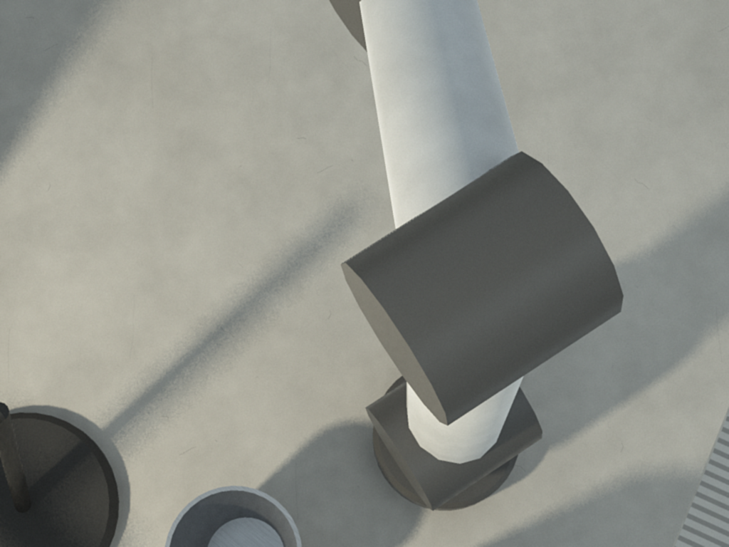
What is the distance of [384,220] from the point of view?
1.060m

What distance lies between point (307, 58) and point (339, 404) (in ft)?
0.915

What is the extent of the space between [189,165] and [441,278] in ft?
1.841

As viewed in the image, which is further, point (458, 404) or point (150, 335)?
point (150, 335)

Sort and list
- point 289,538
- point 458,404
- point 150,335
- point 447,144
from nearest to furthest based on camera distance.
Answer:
point 458,404, point 447,144, point 289,538, point 150,335

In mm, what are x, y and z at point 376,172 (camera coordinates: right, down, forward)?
(9, -79, 1069)

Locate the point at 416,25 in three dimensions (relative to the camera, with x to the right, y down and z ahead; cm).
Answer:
(2.6, -12.3, 67.3)

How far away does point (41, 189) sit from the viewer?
1065mm

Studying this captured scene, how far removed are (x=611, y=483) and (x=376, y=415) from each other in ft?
0.733

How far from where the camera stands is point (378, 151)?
107.3cm

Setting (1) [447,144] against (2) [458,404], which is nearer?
(2) [458,404]

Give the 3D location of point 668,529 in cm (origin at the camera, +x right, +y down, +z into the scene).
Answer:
(22.5, 19.0, 100.9)

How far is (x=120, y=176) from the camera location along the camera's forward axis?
1.067m

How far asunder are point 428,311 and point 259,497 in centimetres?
41.4

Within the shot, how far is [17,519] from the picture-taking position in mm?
992

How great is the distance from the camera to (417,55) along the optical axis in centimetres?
65.6

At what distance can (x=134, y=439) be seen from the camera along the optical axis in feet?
3.355

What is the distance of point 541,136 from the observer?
1.076 metres

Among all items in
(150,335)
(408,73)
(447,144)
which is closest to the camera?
(447,144)

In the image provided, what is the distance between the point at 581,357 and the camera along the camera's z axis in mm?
1037

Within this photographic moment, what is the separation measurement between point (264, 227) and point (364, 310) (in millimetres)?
469

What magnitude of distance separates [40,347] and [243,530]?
209 mm

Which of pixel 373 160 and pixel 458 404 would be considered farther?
pixel 373 160
